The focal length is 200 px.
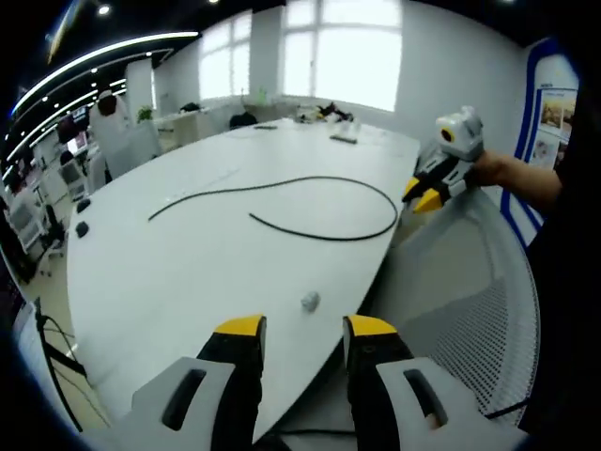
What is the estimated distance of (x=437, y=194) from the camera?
24.9 centimetres

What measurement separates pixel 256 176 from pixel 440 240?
1.932ft

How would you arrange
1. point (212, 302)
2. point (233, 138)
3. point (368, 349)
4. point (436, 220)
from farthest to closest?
1. point (233, 138)
2. point (436, 220)
3. point (212, 302)
4. point (368, 349)

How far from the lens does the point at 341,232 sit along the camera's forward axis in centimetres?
46.7

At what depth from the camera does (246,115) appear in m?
1.452

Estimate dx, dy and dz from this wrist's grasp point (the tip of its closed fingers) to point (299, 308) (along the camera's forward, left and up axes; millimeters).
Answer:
(195, 12, -76)

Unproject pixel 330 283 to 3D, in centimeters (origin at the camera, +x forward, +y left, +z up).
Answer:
(35.4, -4.8, -10.3)

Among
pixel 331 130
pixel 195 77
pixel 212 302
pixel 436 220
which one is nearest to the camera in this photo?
pixel 212 302

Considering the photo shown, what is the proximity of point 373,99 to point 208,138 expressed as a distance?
197.1 centimetres

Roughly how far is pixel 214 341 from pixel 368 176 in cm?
77.0

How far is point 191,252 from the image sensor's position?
38.0 centimetres

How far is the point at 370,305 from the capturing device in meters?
0.346

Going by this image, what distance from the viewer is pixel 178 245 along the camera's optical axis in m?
0.390

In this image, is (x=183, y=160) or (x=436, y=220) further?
(x=183, y=160)

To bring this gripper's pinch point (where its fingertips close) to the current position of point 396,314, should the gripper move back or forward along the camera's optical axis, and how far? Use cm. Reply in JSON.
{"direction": "forward", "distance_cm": 15.4}

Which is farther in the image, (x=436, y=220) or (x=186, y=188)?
(x=186, y=188)

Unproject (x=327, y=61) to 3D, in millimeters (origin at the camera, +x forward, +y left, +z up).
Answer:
(1896, -298, 2142)

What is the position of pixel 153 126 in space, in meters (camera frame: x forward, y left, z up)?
(0.975, 1.073, 0.720)

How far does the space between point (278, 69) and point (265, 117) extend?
0.791 m

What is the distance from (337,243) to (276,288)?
17.3 cm

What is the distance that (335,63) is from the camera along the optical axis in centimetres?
187.1

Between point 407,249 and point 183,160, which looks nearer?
point 407,249

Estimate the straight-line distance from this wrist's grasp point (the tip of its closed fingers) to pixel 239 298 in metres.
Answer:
0.238

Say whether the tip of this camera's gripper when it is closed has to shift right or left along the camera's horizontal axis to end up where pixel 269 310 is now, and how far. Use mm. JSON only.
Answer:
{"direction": "left", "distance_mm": 61}

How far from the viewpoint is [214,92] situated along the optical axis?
2891 millimetres

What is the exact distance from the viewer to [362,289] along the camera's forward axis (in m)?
0.345

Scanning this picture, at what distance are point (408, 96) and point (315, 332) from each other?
2501mm
